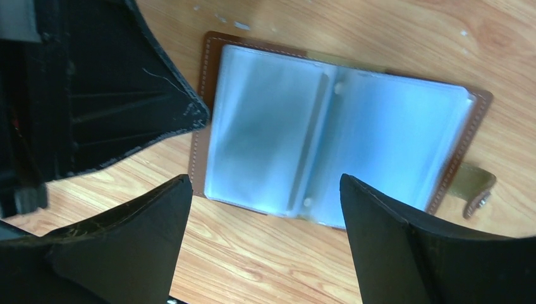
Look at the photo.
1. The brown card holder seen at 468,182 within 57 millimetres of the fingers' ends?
no
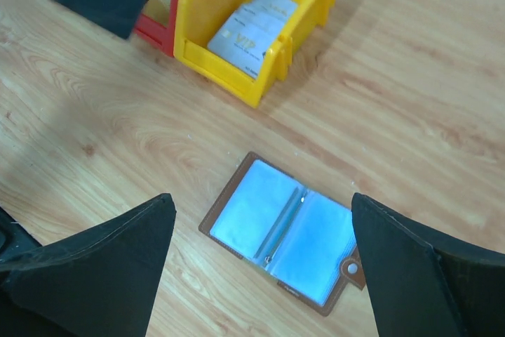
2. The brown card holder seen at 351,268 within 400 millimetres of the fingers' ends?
yes
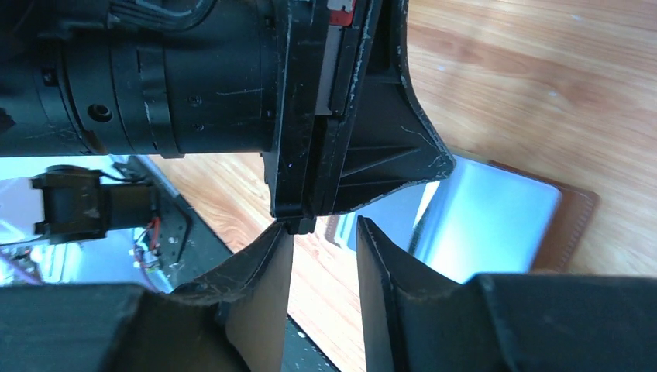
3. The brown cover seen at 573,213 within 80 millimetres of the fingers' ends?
no
